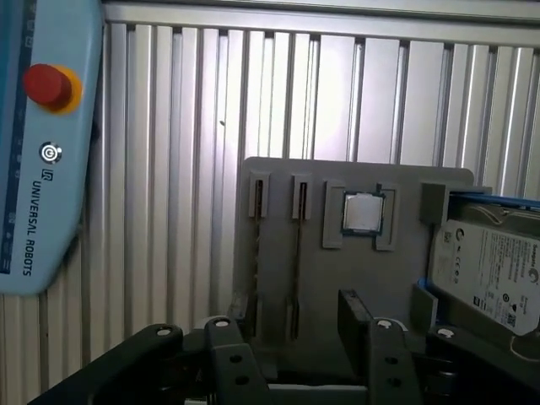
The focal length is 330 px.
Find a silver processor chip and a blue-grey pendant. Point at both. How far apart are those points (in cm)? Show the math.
Silver processor chip: at (364, 213), depth ≈ 28.4 cm
Blue-grey pendant: at (42, 143), depth ≈ 26.1 cm
Offset in the image plane ≈ 26.6 cm
Depth offset = 28.4 - 26.1 = 2.3 cm
Straight-line distance = √(offset in the image plane² + depth offset²) = √(26.6² + 2.3²) = 26.7 cm
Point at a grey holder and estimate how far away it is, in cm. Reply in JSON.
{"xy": [354, 278], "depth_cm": 30.2}
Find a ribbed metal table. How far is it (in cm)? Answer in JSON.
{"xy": [169, 127], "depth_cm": 29.4}
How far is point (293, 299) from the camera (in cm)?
29.9
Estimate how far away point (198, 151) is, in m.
0.297
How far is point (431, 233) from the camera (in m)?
0.297
